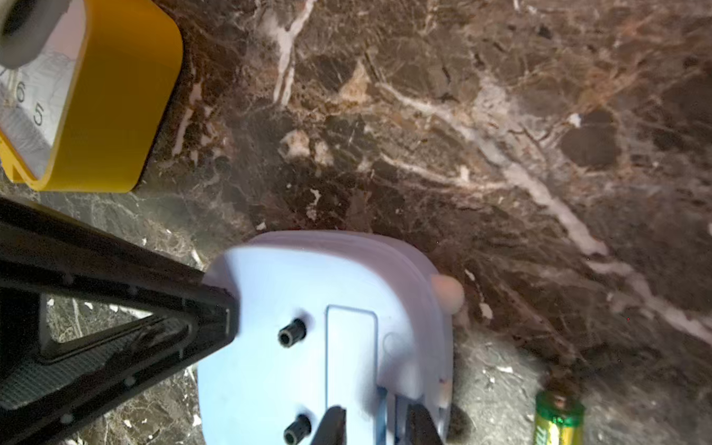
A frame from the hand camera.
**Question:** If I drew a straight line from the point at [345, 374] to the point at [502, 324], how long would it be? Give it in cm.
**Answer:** 5.7

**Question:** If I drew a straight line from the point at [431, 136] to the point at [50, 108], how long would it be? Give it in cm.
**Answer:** 19.9

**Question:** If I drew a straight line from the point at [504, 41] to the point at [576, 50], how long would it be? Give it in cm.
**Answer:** 2.2

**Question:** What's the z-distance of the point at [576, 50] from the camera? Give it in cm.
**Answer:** 10.6

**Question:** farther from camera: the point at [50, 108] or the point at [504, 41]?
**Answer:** point at [50, 108]

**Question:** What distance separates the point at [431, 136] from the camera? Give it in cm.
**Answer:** 12.9

